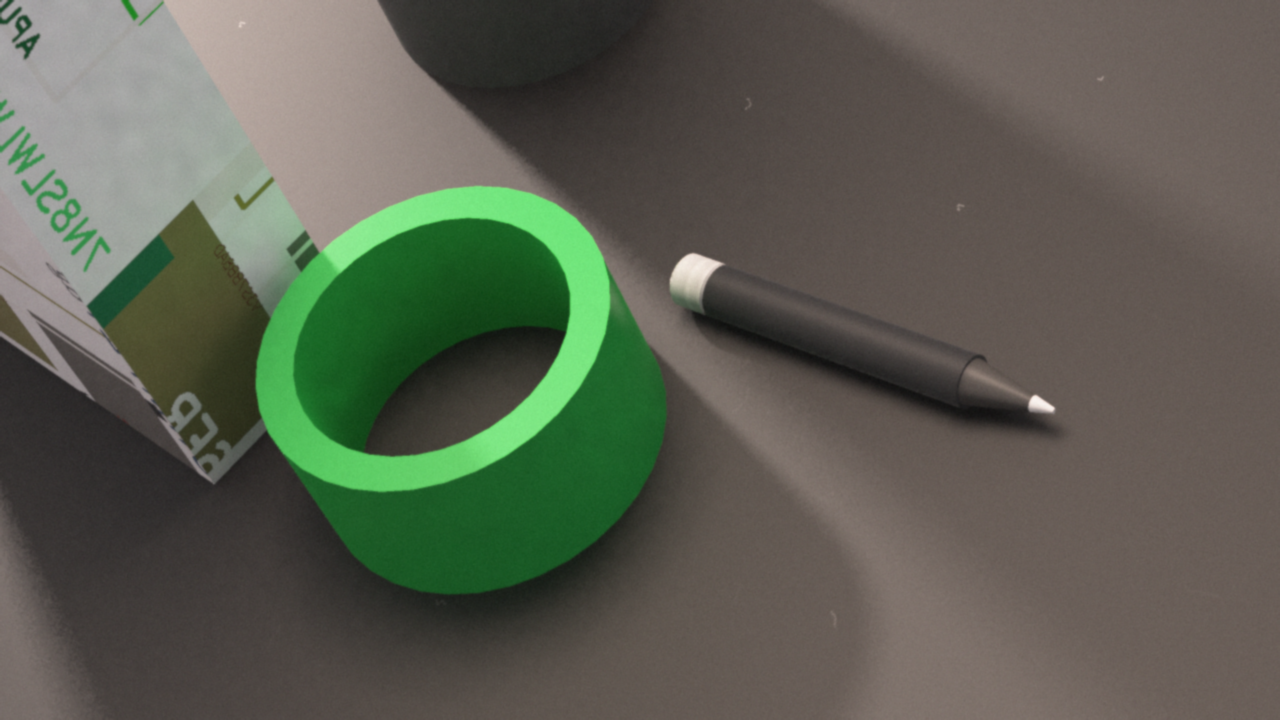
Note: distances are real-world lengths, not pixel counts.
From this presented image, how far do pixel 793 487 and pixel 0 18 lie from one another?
230 millimetres

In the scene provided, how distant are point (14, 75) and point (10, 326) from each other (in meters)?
0.160

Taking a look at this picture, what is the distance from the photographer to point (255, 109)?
39.51 inches

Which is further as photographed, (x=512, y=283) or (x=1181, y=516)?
(x=512, y=283)

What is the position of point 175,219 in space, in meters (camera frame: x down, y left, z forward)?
(-0.036, 0.120, 0.867)

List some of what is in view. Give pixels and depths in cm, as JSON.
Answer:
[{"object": "marker", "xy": [847, 337], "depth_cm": 86.3}]

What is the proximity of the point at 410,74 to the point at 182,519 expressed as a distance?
0.159 m

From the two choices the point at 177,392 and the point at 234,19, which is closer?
the point at 177,392

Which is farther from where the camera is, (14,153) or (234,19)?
(234,19)

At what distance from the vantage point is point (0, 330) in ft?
3.189

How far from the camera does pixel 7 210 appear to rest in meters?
0.836

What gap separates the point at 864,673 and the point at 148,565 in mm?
210

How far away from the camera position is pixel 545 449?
83.6 cm

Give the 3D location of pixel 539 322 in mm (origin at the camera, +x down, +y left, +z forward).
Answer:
(-10, 27, 915)

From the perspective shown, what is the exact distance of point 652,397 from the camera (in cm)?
87.4

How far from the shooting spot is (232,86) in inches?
39.87

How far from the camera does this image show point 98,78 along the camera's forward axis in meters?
0.828

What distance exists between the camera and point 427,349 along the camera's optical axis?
92.0 centimetres
